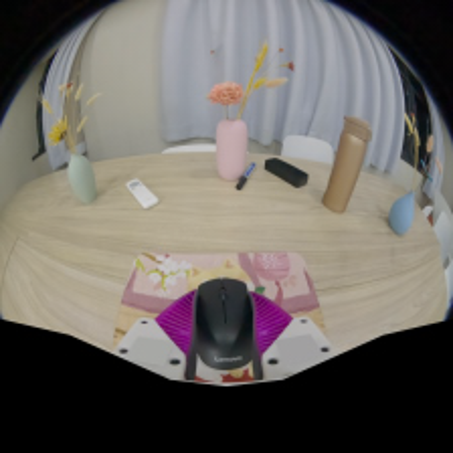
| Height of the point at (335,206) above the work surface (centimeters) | 1.7 |
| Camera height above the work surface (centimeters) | 20.7 |
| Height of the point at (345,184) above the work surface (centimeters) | 7.3 |
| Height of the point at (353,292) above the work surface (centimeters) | 0.0 |
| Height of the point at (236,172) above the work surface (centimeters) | 2.7 |
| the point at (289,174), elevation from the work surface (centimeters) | 2.6 |
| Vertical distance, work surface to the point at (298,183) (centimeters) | 1.6 |
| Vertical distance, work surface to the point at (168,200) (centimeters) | 0.0 |
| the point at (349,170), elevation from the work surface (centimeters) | 10.6 |
